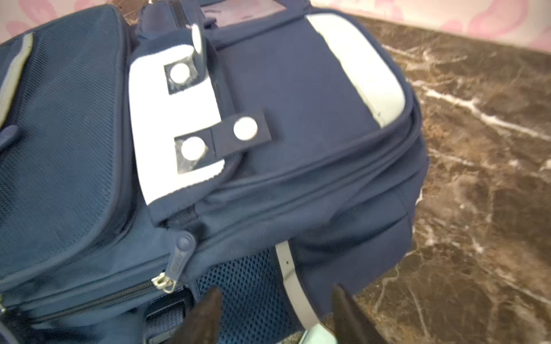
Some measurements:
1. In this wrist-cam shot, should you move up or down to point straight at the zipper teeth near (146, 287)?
Down
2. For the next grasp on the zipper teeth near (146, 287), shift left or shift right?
Left
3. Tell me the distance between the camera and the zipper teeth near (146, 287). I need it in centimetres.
11.5 cm
